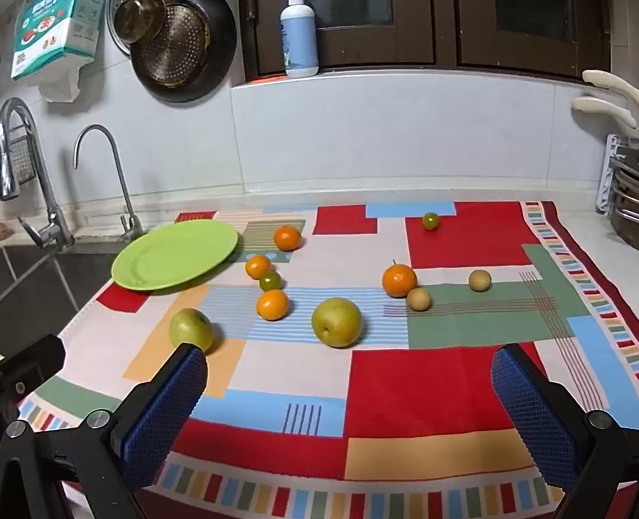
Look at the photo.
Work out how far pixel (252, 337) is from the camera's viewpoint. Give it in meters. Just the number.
0.36
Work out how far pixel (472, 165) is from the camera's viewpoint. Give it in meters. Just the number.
0.56
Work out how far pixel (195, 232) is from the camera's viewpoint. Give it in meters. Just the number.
0.59
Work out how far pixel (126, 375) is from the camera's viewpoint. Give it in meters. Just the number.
0.32
